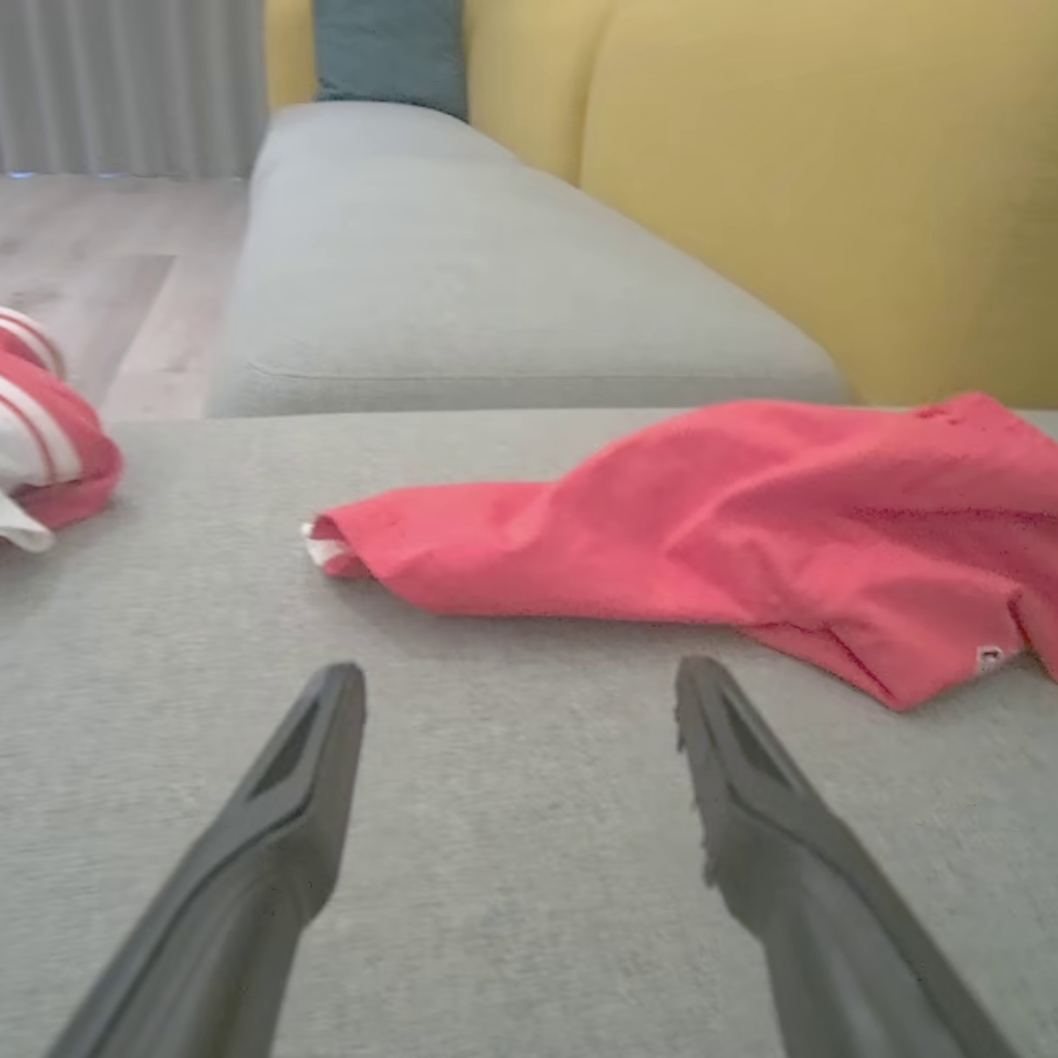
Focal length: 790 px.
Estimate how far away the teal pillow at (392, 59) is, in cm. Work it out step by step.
Actual span: about 43.2 cm
Edges: (317, 59), (462, 59)
Span in the image = 462 - 317 = 145 px
Depth = focal length * actual span / span in the image = 790 * 43.2 / 145 = 235.4 cm
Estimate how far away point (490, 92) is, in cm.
212.6
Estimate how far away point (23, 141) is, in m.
2.961
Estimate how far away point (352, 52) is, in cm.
227.0
